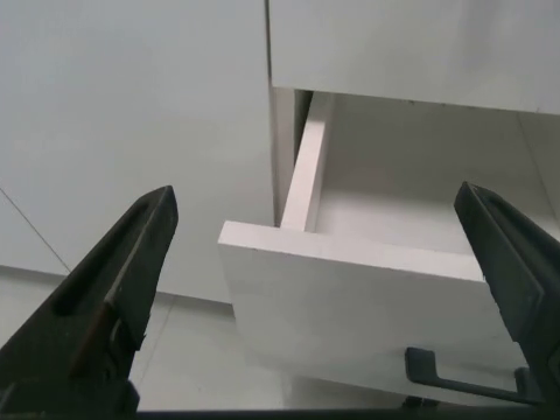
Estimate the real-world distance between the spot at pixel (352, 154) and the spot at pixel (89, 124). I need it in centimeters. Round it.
30 cm
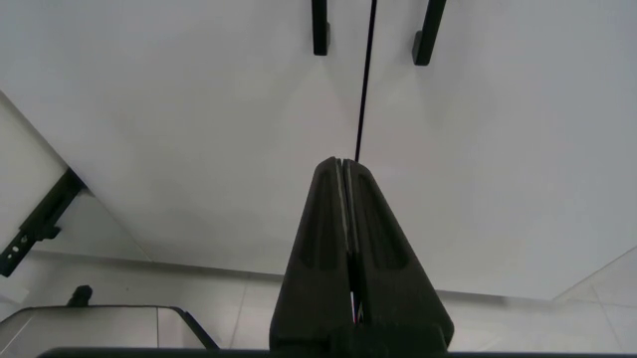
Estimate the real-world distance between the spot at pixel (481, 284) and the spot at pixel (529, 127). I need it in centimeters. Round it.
36 cm
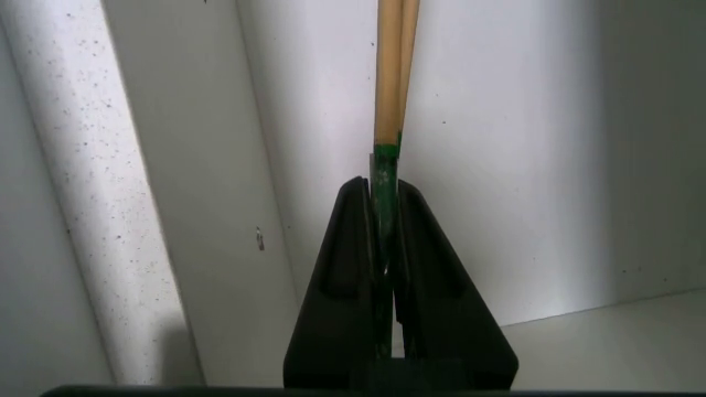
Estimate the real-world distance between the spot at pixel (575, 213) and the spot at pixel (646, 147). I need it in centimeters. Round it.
5 cm
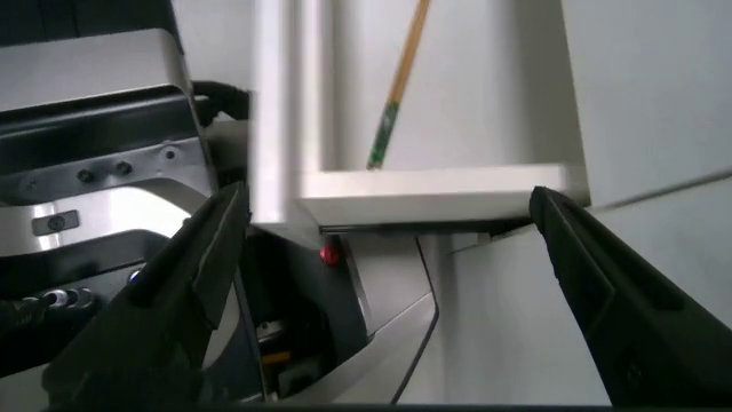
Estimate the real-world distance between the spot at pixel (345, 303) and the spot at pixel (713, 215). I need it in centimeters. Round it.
42 cm
